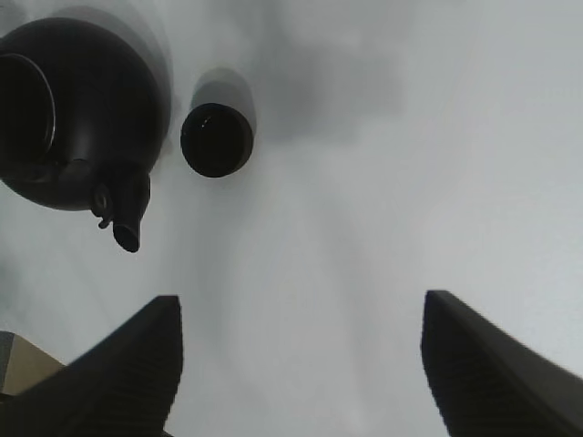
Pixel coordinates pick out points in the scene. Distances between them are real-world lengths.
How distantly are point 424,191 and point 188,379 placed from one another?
244 mm

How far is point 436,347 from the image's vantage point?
11.0cm

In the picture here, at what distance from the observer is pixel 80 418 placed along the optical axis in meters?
0.067

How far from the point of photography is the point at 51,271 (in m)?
0.404

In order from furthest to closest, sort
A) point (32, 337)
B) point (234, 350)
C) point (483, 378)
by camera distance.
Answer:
point (32, 337) → point (234, 350) → point (483, 378)

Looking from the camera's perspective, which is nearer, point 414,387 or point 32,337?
point 414,387

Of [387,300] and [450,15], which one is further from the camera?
[387,300]

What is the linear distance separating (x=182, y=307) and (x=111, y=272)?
7.0cm

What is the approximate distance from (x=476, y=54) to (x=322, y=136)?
10.8cm

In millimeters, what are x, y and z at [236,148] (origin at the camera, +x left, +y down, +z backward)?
(39, -38, -322)

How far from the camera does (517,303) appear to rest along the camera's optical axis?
0.296 m

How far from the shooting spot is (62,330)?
410 mm

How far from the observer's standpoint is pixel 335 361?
1.110 ft

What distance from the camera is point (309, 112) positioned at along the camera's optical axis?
1.043 ft

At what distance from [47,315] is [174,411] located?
144 mm

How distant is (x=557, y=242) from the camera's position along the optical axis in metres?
0.285

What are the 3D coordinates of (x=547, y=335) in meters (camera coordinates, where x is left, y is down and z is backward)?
(-0.163, 0.085, -0.294)

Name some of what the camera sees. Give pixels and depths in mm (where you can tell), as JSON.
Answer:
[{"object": "kettle", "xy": [82, 110]}, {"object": "spout", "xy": [127, 232]}, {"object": "teacup", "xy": [218, 140], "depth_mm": 326}]
